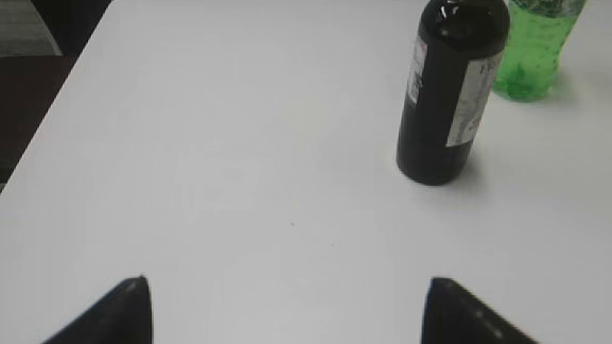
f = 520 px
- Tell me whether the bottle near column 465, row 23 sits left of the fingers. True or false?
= False.
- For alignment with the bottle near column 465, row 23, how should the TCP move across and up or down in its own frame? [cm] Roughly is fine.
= 12 right and 5 up
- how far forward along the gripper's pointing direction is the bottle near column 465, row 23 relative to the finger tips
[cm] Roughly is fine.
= 24
